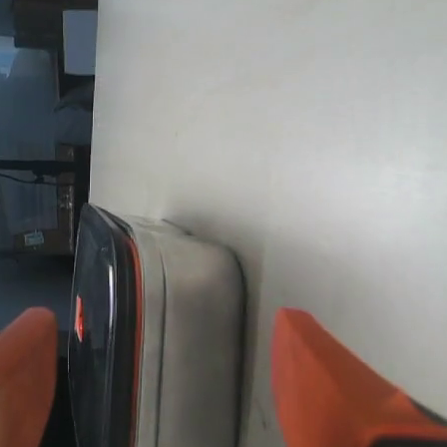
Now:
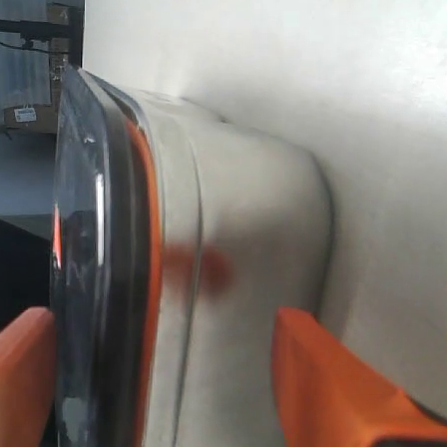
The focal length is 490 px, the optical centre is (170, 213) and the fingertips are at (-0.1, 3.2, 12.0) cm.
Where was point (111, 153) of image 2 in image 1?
[117, 256]
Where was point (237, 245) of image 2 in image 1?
[187, 303]
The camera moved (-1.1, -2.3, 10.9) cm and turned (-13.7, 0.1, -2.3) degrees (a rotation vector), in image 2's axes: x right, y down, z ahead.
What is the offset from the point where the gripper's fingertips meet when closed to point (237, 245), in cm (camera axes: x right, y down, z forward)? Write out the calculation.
In image 1: (187, 303)
Lens distortion: small
With the camera's turn undone = (187, 303) rotated by (13.7, -0.1, 2.3) degrees = (185, 185)
Parallax in y = 185 - 245 = -60 px
Pixels from centre = 185 - 213 = -28 px
Depth = (focal length * move down - pixels from centre * move ahead) / parallax = (490 * (-2.3) - (-28) * 10.9) / (-60) = (-1127 - (-305.2)) / (-60) = -821.8 / (-60) = 13.7 cm
Right of the camera = (x - centre x) * depth / focal length = (237 - 170) * 13.7 / 490 = 1.9 cm
Down from the camera = (y - centre y) * depth / focal length = (245 - 213) * 13.7 / 490 = 0.9 cm
From the fingertips = (right, down, depth) - fingertips = (1.9, 0.9, 13.7) - (-0.1, 3.2, 12.0) = (2.0, -2.3, 1.7) cm
Between the fingers? no
